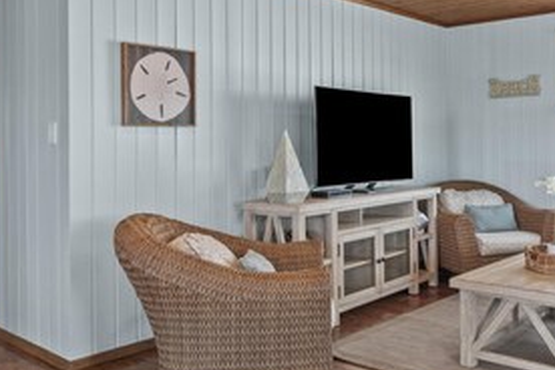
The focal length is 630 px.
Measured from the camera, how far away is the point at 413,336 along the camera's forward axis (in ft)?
12.6

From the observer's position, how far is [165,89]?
378cm

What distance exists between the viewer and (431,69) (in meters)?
5.97

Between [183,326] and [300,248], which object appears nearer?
[183,326]

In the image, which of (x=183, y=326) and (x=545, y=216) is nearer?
(x=183, y=326)

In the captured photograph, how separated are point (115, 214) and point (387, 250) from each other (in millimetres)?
2019

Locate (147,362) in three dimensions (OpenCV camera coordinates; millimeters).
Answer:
(-683, 962, 3625)

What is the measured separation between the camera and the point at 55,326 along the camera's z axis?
3.64m

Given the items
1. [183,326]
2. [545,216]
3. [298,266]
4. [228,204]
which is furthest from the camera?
[545,216]

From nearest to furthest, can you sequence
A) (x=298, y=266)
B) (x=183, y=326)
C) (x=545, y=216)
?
1. (x=183, y=326)
2. (x=298, y=266)
3. (x=545, y=216)

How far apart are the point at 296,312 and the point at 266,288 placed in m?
0.18

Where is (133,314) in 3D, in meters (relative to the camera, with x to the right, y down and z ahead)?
(-0.80, 0.73, 3.79)

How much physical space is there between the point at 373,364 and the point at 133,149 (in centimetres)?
178

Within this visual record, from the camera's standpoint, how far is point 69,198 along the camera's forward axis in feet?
11.3

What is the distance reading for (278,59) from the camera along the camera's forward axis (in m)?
4.48

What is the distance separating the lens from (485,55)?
5.78m

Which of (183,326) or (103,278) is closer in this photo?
(183,326)

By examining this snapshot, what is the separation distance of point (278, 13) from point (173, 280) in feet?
7.90

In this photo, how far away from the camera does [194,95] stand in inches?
155

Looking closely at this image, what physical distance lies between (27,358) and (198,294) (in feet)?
5.10

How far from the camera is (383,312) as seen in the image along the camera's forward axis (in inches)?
174

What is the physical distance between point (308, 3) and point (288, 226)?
5.69ft

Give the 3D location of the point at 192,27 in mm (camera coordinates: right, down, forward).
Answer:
(-507, -974, 3920)
